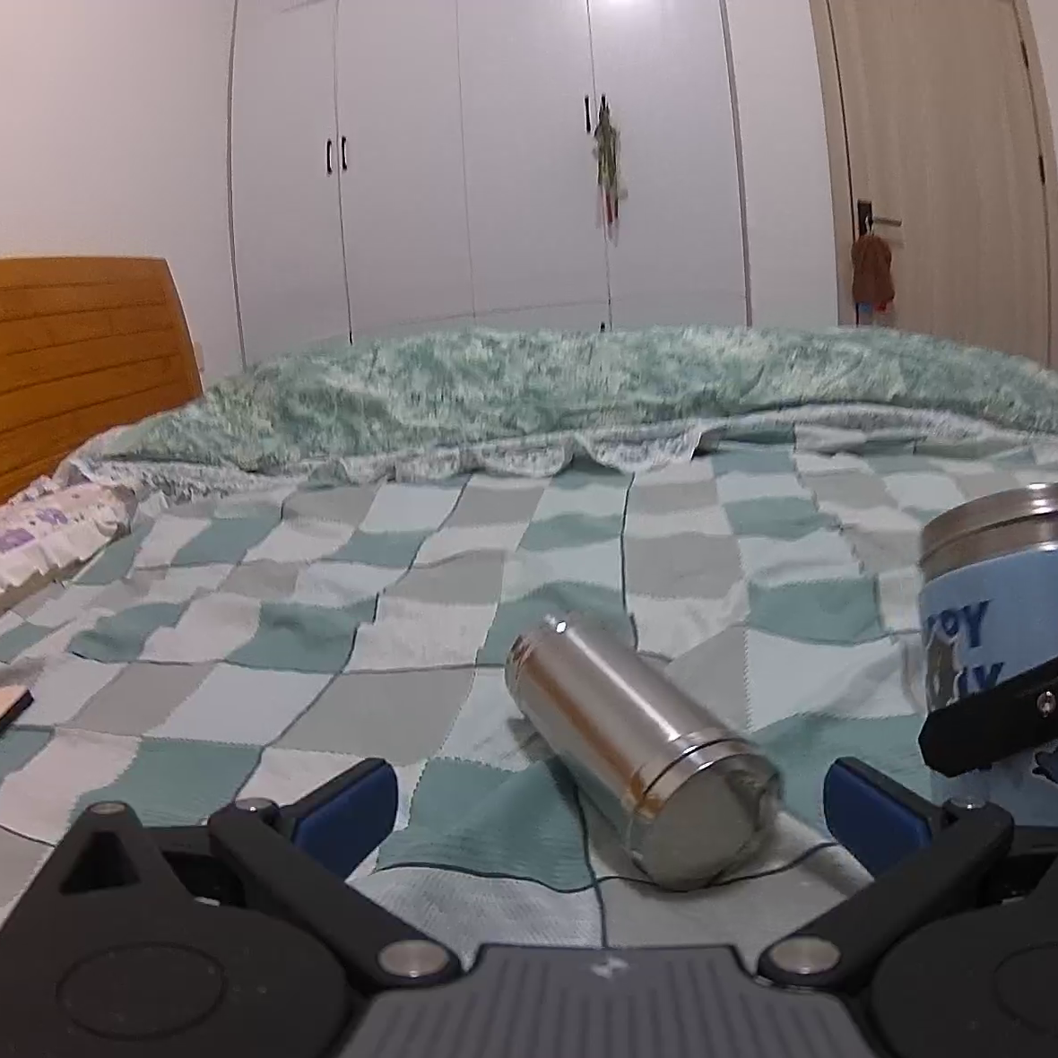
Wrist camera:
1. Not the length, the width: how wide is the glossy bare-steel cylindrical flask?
Approximately 2 inches.
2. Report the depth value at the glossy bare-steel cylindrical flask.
It's 9 inches away.
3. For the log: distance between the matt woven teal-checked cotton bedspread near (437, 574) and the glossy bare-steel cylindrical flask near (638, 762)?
That's roughly 15 inches.
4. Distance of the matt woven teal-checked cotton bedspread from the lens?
Looks like 22 inches.
